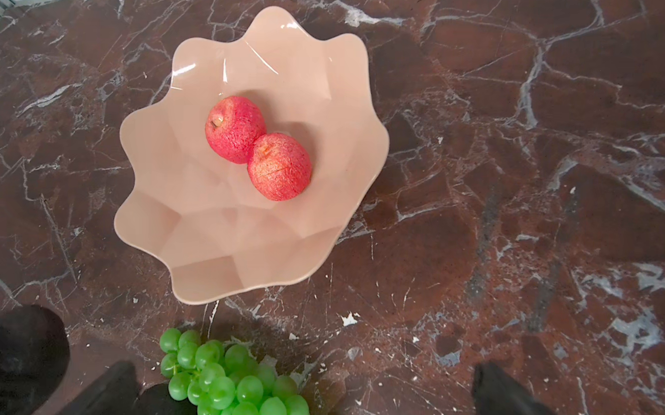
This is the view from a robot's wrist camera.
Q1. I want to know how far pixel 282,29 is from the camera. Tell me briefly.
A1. The camera is separated from pixel 282,29 by 12.3 in.

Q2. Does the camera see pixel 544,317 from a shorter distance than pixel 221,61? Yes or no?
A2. Yes

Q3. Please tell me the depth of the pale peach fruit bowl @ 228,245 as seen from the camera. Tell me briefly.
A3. The pale peach fruit bowl @ 228,245 lies at roughly 12.1 in from the camera.

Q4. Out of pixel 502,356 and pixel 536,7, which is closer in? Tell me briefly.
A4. Weighing pixel 502,356 against pixel 536,7 for camera distance, the nearer is pixel 502,356.

